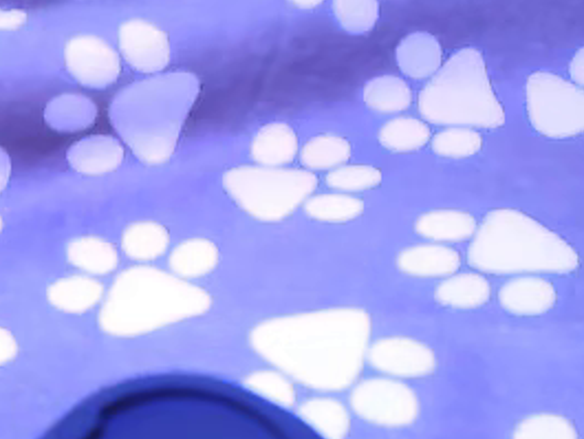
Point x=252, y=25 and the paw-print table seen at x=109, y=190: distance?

I'd say 1.8 inches.

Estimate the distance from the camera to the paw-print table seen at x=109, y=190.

The paw-print table seen at x=109, y=190 sits about 7.8 inches away.

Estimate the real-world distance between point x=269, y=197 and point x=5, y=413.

Around 2.9 inches, point to point.

